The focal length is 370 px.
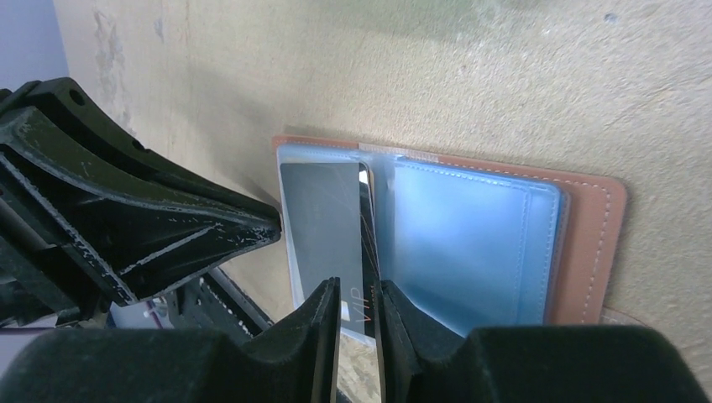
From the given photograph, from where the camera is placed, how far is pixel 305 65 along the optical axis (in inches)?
6.98

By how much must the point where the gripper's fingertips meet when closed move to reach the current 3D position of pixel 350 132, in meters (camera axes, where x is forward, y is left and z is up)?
(0.020, 0.004, 0.060)

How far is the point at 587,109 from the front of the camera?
103 millimetres

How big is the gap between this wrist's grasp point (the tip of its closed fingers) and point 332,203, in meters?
0.037

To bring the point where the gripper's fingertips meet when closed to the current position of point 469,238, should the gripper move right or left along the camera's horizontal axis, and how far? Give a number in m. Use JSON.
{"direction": "right", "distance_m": 0.040}

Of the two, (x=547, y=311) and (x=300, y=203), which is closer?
(x=547, y=311)

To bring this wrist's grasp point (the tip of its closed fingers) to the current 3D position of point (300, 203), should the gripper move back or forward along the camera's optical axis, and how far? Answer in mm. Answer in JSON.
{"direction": "forward", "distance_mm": 36}

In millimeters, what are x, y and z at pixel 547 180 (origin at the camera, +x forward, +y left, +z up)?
(114, -58, 8)

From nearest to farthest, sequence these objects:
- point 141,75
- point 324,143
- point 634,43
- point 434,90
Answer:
point 634,43, point 434,90, point 324,143, point 141,75

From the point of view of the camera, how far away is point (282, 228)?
228 millimetres

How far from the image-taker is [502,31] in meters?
0.113

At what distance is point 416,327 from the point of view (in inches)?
3.40

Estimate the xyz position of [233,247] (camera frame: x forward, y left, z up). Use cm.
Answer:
(19.8, 7.0, -2.2)

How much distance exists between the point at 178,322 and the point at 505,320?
0.407 m

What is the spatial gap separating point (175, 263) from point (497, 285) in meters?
0.160

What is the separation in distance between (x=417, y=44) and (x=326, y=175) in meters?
0.067

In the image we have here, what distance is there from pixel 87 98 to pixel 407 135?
0.150 meters

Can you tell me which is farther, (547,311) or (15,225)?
(15,225)

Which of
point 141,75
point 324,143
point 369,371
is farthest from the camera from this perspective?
point 141,75

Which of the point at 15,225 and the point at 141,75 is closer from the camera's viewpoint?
the point at 15,225

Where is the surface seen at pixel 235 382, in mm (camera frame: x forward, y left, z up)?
(41, 14, -20)

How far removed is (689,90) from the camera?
87 mm

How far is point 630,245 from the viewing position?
104 millimetres

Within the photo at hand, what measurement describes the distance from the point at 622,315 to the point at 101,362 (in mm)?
131

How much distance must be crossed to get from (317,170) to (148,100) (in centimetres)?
24.9

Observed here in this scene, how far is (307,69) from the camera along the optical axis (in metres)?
0.176

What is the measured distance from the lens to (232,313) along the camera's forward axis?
319 millimetres
